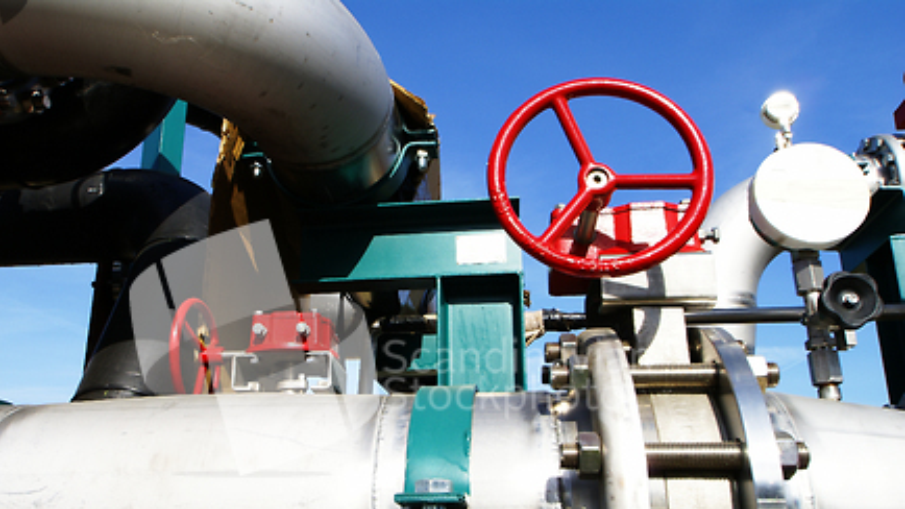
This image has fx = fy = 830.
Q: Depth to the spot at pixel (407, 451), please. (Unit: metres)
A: 0.638 metres
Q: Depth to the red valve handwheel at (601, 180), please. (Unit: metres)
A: 0.861 metres
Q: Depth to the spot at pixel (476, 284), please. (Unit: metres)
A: 1.151 metres
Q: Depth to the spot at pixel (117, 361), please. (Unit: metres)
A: 1.149 metres
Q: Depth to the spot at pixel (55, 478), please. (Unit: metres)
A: 0.668 metres
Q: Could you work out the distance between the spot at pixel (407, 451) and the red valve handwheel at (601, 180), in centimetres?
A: 39.6 centimetres
